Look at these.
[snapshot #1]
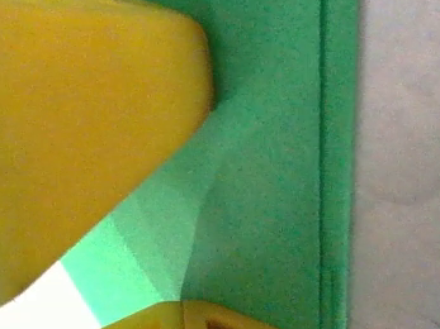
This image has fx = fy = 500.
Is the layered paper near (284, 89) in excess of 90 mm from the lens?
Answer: no
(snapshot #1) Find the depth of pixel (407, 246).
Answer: about 64 mm
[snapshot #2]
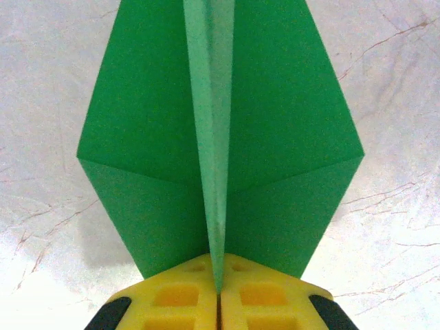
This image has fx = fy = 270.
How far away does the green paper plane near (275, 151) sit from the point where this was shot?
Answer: about 80 mm
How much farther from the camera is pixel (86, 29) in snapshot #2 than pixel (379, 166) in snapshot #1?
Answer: 29 mm
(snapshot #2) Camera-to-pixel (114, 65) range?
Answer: about 80 mm
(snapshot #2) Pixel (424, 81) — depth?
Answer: about 107 mm
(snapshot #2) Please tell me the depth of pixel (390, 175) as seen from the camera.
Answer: about 112 mm
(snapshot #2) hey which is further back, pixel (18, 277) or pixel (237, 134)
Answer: pixel (18, 277)
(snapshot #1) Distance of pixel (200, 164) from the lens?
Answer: about 79 mm
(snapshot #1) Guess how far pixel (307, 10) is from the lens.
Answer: about 59 mm
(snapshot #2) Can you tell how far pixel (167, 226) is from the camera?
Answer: about 88 mm
